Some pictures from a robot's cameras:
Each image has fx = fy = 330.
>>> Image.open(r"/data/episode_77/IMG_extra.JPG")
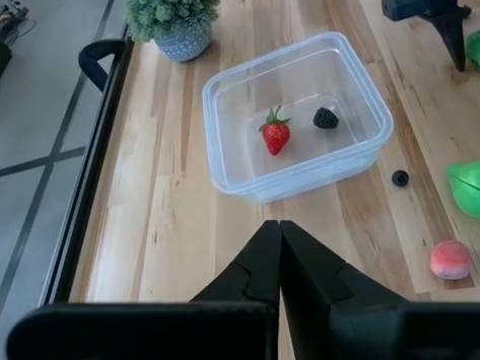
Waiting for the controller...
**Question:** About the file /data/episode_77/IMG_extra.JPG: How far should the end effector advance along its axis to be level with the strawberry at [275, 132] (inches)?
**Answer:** 10.1

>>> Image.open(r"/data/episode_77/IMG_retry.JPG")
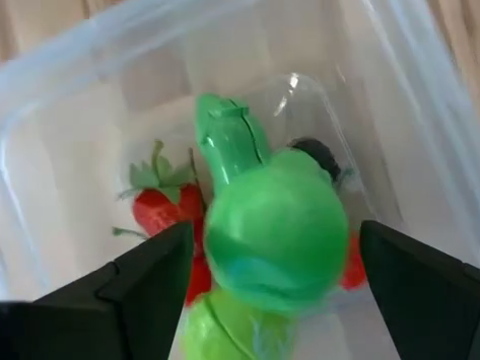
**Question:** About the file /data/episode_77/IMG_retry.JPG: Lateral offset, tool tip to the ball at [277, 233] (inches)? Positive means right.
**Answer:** -0.1

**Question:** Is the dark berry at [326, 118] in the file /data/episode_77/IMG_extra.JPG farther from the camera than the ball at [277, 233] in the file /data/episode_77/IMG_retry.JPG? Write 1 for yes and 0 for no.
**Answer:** 1

